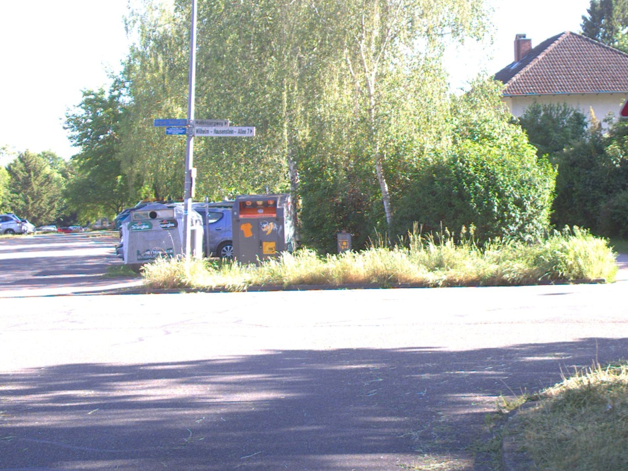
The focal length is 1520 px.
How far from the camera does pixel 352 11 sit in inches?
1399

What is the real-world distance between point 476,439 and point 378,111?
2566 centimetres

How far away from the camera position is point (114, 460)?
31.6ft

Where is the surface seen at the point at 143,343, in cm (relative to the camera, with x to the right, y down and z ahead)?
(-199, 125, 1776)

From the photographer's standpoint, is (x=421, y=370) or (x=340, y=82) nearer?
(x=421, y=370)

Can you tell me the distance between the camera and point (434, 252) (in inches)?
1228

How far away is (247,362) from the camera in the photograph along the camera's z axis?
15.1 metres

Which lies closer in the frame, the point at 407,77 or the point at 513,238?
the point at 513,238

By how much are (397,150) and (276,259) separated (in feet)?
12.2

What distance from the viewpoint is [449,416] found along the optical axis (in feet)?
37.0

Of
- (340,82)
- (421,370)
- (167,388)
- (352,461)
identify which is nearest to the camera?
(352,461)

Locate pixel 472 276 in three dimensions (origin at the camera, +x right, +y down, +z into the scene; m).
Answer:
(3.09, 0.80, 29.53)

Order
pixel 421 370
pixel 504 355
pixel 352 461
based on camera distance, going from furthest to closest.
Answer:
pixel 504 355 > pixel 421 370 > pixel 352 461

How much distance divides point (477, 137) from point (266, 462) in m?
29.5

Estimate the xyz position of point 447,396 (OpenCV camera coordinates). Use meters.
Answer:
(1.09, 1.31, 12.39)

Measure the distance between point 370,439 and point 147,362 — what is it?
18.9 feet

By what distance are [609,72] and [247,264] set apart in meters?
38.2

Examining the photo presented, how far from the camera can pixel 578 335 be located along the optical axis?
1701cm

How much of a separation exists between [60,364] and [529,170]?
20.4 m

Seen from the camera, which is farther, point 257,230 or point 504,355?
point 257,230

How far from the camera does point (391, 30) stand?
35.4 metres

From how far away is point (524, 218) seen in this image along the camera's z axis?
34.0 metres

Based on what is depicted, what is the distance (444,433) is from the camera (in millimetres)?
10462
